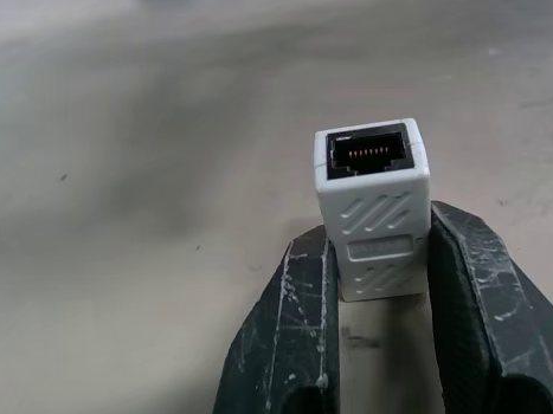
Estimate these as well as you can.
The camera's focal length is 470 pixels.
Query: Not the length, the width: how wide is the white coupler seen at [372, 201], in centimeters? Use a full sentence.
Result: A gripper closing on the white coupler seen at [372, 201] needs an opening of about 1.9 cm.
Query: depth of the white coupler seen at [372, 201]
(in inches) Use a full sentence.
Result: The white coupler seen at [372, 201] appears at a camera distance of 3.3 in.
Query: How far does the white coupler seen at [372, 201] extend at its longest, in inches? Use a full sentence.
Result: Taking its longest dimension, the white coupler seen at [372, 201] measures about 1.4 in.
